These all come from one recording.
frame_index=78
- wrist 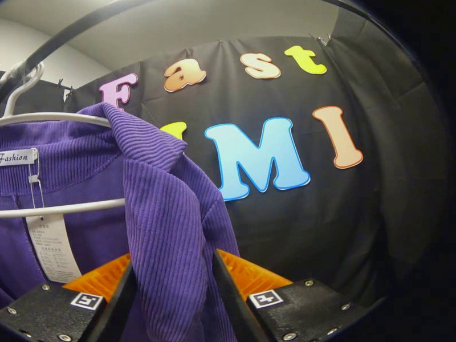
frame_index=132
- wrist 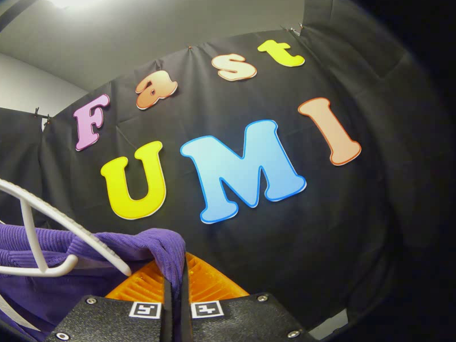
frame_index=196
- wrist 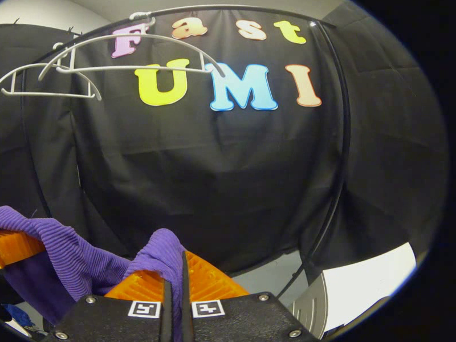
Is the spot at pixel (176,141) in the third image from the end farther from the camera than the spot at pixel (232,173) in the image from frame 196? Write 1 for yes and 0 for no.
0
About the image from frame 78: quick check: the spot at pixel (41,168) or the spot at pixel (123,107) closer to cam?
The spot at pixel (41,168)
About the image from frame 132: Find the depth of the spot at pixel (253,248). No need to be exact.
469 millimetres
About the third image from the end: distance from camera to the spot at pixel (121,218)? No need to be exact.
130 millimetres
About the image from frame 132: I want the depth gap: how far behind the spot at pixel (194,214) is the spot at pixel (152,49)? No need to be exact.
1143 millimetres
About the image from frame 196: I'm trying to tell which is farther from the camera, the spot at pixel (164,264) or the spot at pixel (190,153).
The spot at pixel (190,153)
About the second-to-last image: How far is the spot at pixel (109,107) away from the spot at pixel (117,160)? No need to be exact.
376 millimetres
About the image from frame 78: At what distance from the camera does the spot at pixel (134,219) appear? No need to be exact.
101 millimetres
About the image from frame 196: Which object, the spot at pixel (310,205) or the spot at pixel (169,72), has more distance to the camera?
The spot at pixel (310,205)
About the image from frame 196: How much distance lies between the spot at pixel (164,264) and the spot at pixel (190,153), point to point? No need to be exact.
741 millimetres
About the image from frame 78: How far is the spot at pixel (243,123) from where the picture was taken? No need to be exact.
645 millimetres
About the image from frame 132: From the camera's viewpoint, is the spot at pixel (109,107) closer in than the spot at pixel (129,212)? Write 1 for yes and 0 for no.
0
